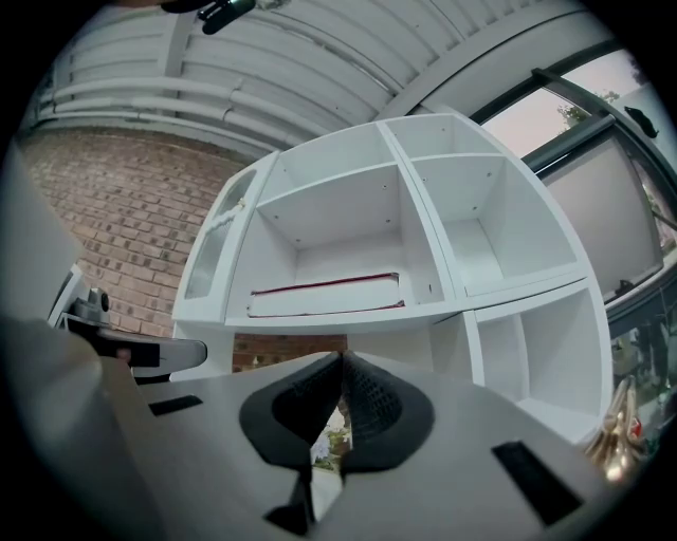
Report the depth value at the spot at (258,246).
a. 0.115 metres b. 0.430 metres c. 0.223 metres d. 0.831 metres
b
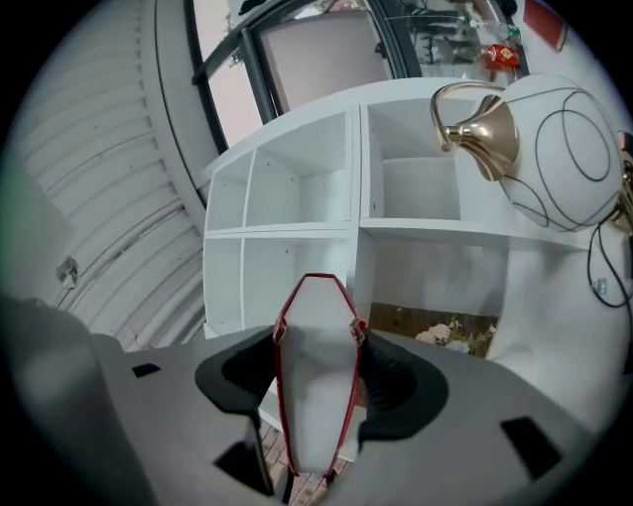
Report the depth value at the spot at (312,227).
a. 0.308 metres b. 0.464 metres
a
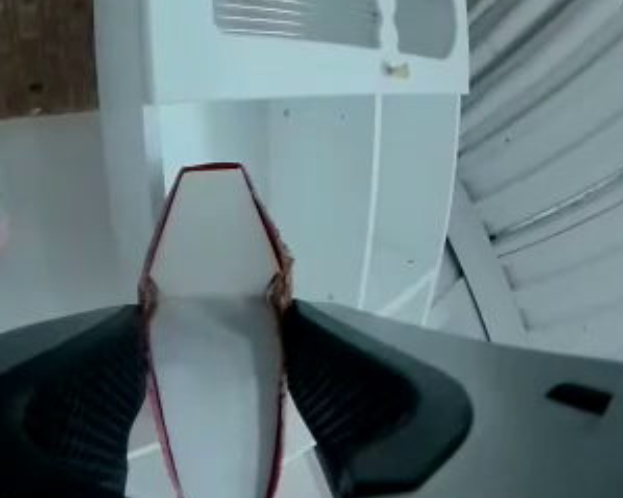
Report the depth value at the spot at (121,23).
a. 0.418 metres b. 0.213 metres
b
